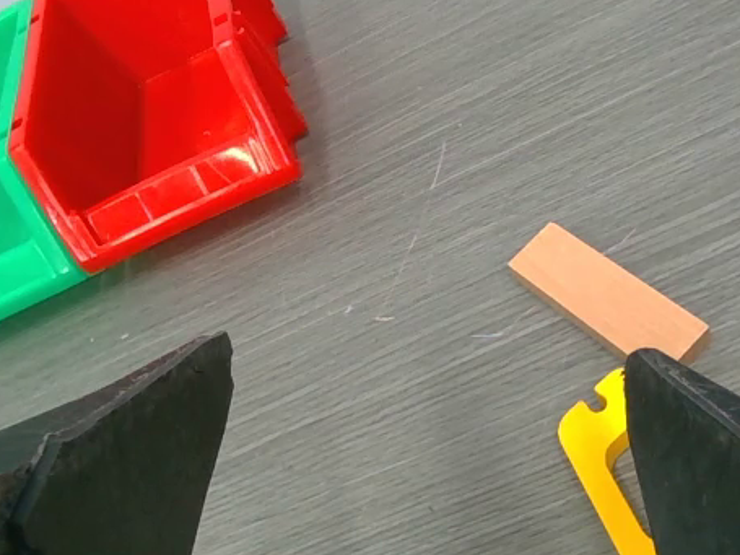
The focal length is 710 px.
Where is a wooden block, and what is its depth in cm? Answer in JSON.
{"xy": [584, 285], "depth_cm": 26.0}
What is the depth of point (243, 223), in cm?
36.2
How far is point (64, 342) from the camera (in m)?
0.37
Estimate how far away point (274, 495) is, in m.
0.28
